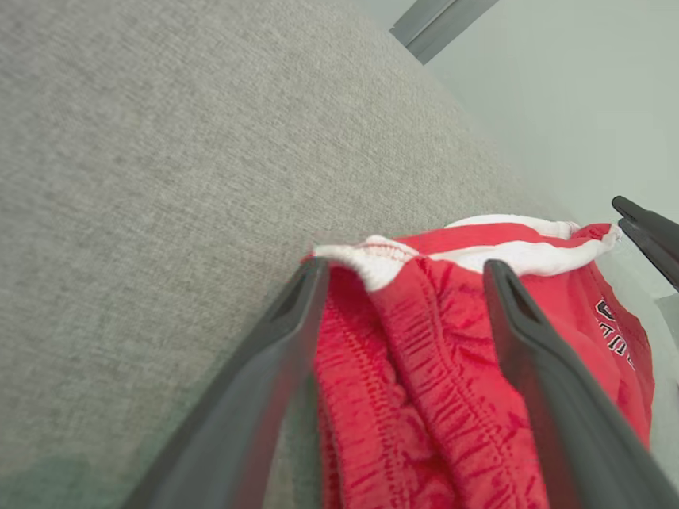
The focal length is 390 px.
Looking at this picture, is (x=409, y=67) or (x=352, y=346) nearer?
(x=352, y=346)

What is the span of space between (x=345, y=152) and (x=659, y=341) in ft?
1.567

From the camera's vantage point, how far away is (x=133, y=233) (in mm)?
109

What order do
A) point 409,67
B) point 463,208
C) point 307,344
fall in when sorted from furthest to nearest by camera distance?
point 409,67 → point 463,208 → point 307,344

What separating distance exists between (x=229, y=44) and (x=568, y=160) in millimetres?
694

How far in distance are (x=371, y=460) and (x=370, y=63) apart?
20.5cm

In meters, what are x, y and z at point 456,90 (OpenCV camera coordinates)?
(0.190, -0.268, 0.600)

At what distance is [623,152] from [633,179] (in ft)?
0.263

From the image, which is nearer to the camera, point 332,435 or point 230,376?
point 230,376

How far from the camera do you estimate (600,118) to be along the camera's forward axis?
1.904 ft

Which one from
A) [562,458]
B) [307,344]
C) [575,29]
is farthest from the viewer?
[575,29]

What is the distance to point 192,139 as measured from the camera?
0.425 feet

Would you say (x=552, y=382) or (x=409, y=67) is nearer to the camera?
(x=552, y=382)

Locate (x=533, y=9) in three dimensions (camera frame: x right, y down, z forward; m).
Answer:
(0.262, -0.334, 0.480)

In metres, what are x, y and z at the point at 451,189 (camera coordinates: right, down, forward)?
(0.066, -0.039, 0.218)

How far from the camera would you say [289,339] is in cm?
7.9

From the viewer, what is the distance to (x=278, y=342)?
3.04 inches

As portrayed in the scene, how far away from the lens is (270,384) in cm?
7.2

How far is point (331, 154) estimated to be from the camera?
6.52 inches

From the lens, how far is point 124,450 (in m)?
0.092

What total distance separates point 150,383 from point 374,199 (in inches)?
4.35

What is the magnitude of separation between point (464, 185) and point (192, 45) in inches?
6.30

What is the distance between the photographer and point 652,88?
522 mm
